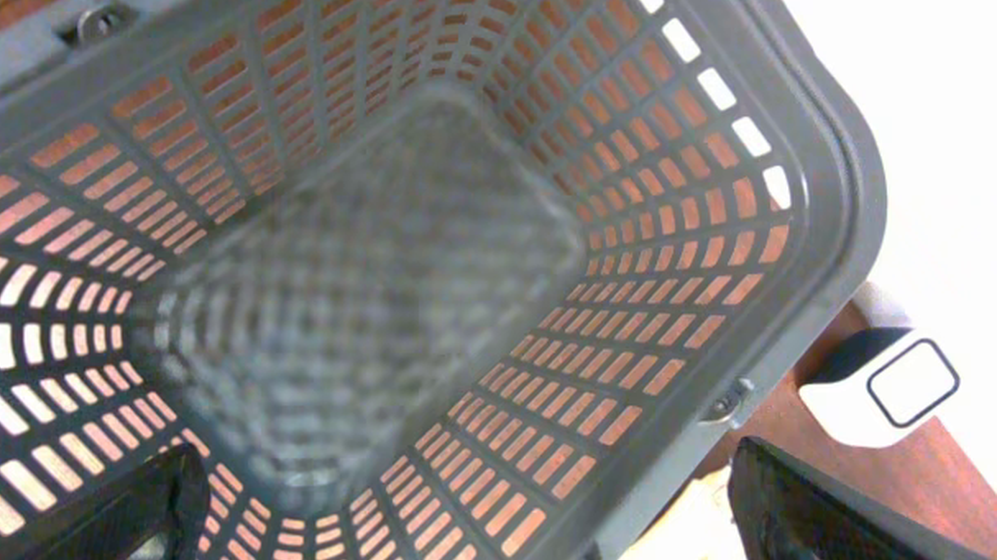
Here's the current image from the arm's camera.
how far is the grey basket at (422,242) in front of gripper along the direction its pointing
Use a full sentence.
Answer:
Only counting the approach direction, the grey basket at (422,242) is forward of the fingertip plane by 36.6 centimeters.
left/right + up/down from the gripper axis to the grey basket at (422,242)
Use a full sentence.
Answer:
Move the gripper 4.4 centimeters to the left and 10.3 centimeters down.
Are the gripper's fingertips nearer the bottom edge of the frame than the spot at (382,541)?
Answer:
No.
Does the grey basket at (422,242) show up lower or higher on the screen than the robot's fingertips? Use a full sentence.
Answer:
In the photo, the grey basket at (422,242) appears higher than the robot's fingertips.
